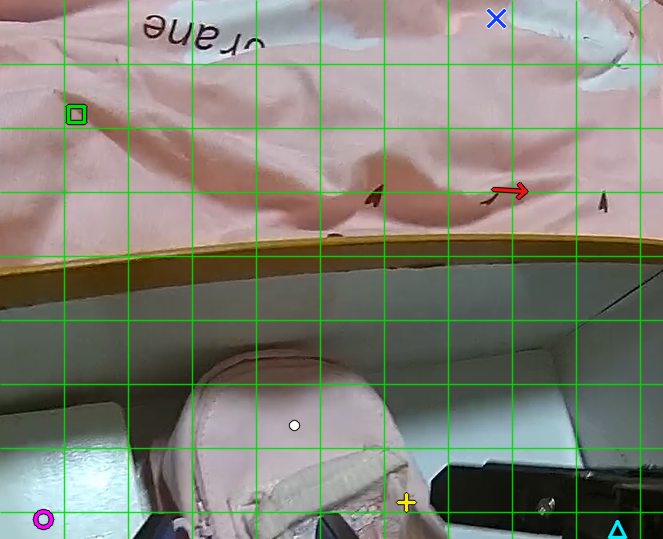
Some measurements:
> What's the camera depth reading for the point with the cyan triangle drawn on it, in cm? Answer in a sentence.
The estimated depth of the point with the cyan triangle drawn on it from the camera is 12.4 cm.
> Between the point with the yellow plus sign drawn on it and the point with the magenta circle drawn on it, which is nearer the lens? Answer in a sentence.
Looking at the point with the magenta circle drawn on it and the point with the yellow plus sign drawn on it, what sits nearer the lens is the point with the magenta circle drawn on it.
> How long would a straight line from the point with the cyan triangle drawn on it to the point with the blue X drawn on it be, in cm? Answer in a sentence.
As the crow flies, the point with the cyan triangle drawn on it to the point with the blue X drawn on it is 47.0 cm.
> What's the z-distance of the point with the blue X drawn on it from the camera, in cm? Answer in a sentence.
From the lens, the point with the blue X drawn on it is about 49.8 cm away.
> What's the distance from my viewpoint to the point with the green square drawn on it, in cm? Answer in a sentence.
From the viewpoint of this photo, the point with the green square drawn on it is 27.2 cm away.
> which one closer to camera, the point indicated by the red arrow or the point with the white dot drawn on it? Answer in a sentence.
Comparing the point indicated by the red arrow and the point with the white dot drawn on it, the smaller distance from the camera belongs to the point with the white dot drawn on it.
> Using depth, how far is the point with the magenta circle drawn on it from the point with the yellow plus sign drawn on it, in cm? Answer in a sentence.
The distance of the point with the magenta circle drawn on it from the point with the yellow plus sign drawn on it is about 12.4 cm.
